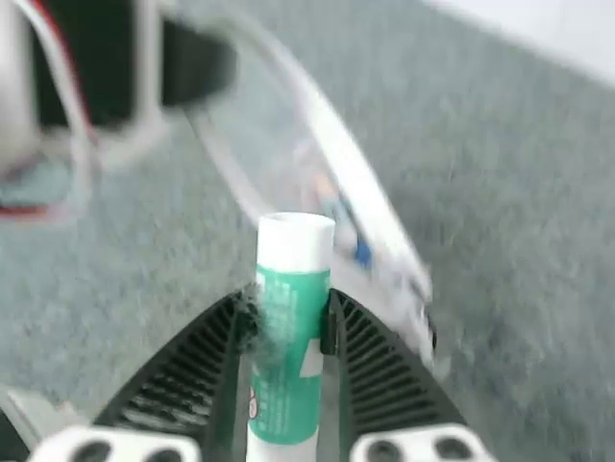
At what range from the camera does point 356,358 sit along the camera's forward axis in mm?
102

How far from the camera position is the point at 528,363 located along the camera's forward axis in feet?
0.99

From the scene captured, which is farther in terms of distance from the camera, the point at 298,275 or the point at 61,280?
the point at 61,280

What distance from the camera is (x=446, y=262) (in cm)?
34.0

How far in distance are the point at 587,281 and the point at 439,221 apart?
0.12 metres

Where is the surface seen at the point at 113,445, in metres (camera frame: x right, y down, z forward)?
(-0.034, 0.036, 0.073)

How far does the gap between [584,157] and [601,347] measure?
0.17 meters

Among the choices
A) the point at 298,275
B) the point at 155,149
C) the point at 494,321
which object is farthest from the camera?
the point at 155,149

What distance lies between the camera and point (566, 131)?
0.40 m

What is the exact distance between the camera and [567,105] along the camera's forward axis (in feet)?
1.33

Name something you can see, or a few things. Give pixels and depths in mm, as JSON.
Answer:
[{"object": "glue stick", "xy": [293, 252], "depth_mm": 121}]

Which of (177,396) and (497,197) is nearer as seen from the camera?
(177,396)

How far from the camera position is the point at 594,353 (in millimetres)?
301

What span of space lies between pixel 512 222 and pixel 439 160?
0.270 feet

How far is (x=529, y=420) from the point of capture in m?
0.28

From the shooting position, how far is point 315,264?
12.4 centimetres

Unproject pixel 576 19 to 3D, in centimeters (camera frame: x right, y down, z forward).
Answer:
(21.8, -17.8, 36.3)

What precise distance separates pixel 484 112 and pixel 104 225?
0.36 m
